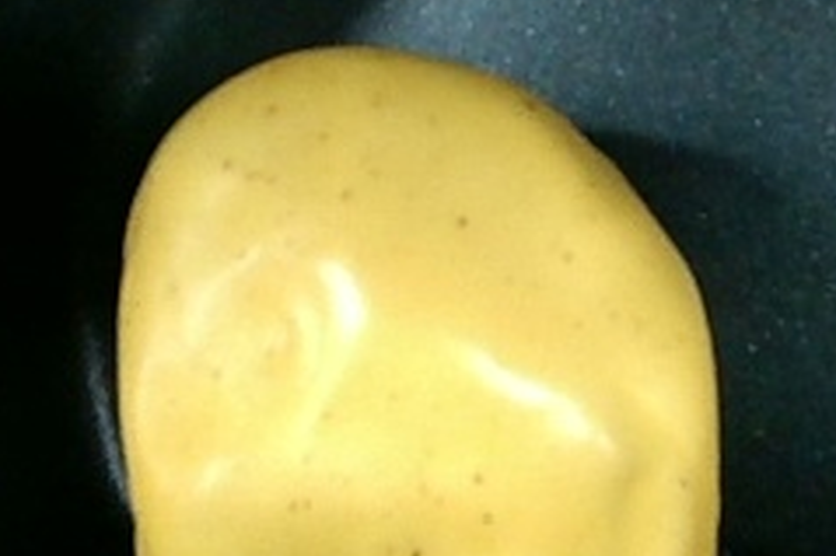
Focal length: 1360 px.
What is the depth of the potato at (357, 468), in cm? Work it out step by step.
True span ≈ 5.5 cm
Opposite edges: (131, 468), (715, 468)
Span in pixels = 715 - 131 = 584 px
Distance from the camera = focal length * true span / span in pixels = 1360 * 5.5 / 584 = 12.8 cm
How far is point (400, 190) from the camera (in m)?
0.13
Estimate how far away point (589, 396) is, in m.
0.12
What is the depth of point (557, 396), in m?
0.12
